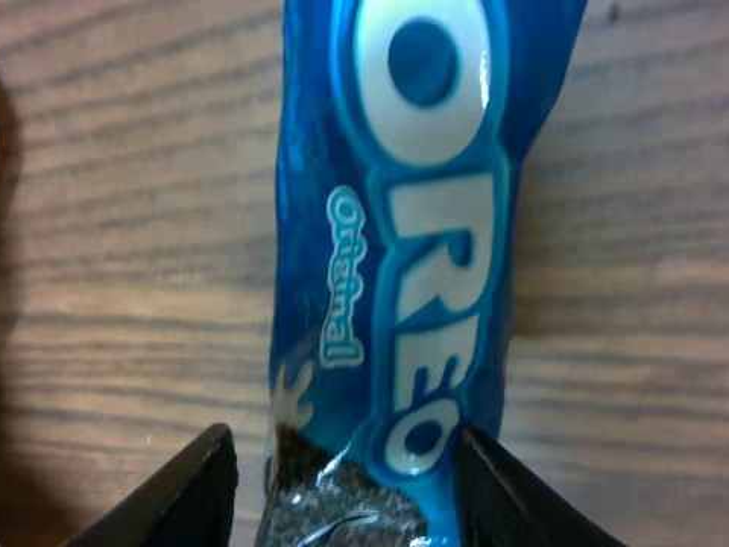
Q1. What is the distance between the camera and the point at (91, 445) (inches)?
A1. 5.7 in

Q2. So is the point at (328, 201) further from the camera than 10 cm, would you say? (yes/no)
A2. no

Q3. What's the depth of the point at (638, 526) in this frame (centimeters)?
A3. 12.5 cm

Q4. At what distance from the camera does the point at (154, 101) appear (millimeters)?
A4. 117 mm

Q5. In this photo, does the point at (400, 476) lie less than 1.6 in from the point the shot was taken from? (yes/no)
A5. no

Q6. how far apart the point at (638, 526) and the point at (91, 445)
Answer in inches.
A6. 6.0 in

